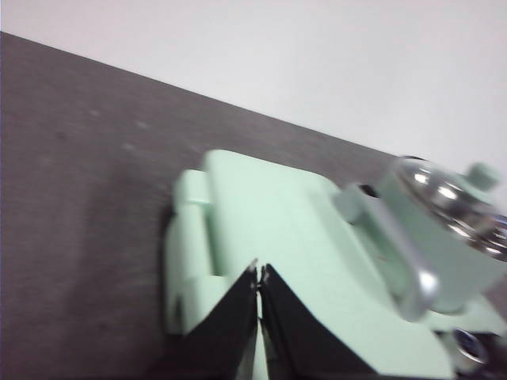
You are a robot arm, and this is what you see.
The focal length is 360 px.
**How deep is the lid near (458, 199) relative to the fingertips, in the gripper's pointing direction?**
23.0 centimetres.

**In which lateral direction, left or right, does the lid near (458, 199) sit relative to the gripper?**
Right.

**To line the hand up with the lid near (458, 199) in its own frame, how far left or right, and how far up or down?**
Right: 19.7 centimetres / down: 6.4 centimetres.

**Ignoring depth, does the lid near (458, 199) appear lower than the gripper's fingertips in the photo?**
No.

